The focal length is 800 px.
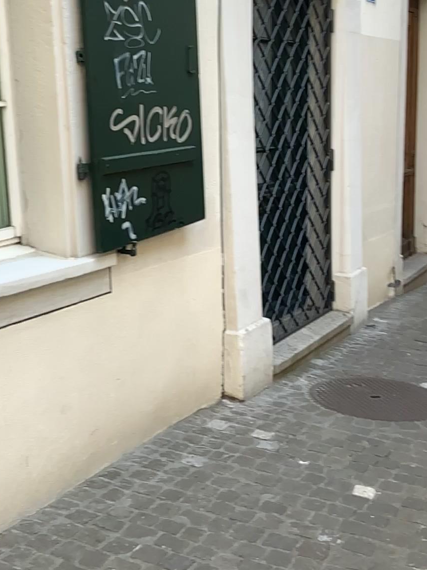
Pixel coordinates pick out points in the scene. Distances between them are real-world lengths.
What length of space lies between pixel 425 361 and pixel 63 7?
3.19 meters

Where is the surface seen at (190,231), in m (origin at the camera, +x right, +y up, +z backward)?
(-0.11, 0.26, -3.88)

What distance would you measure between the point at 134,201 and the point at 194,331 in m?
0.93

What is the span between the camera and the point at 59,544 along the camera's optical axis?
2.72m

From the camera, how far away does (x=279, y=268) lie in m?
4.80

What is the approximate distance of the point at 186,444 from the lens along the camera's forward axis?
3624 millimetres

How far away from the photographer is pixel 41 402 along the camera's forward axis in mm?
3000

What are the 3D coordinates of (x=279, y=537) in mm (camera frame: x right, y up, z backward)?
(229, -876, -2845)

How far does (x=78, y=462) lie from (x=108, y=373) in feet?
1.27

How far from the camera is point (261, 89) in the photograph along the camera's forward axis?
426cm

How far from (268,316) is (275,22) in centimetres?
169

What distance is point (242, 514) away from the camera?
2995mm

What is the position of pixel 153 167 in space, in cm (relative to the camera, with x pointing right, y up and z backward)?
(-26, 50, -337)

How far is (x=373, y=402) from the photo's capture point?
426cm

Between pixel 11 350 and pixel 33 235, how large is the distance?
0.53 metres

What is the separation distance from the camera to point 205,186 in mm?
3912

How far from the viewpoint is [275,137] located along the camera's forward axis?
14.8 feet
